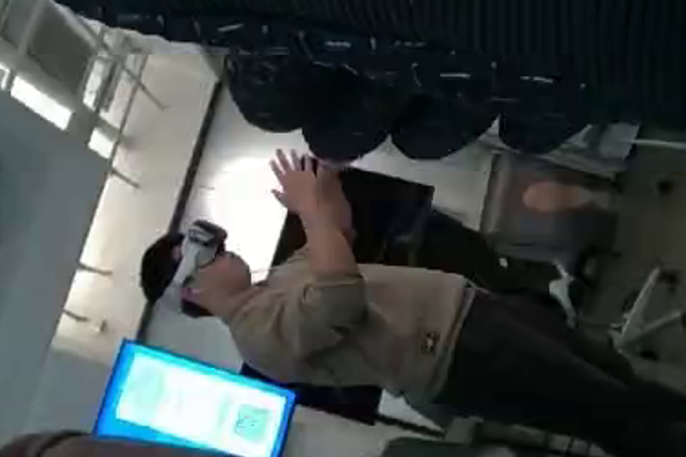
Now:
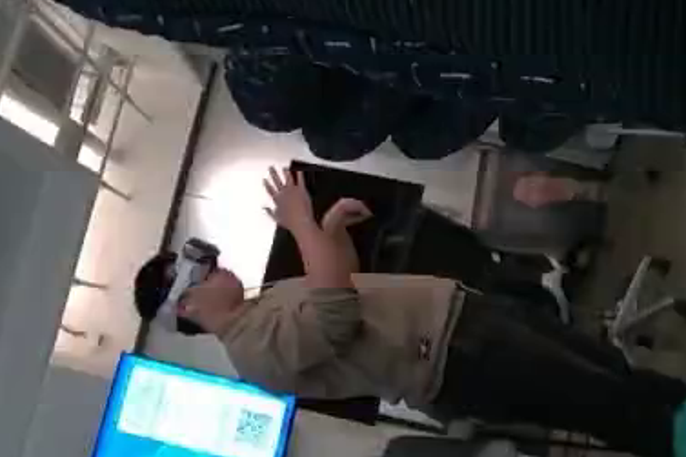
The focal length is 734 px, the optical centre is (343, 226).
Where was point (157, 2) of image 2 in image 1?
on the gripper
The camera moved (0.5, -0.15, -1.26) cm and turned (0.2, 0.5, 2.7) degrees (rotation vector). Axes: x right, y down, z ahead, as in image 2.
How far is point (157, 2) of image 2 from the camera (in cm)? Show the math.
In image 1: it moves with the camera, so can't triangulate
Estimated depth ≈ 9.3 cm
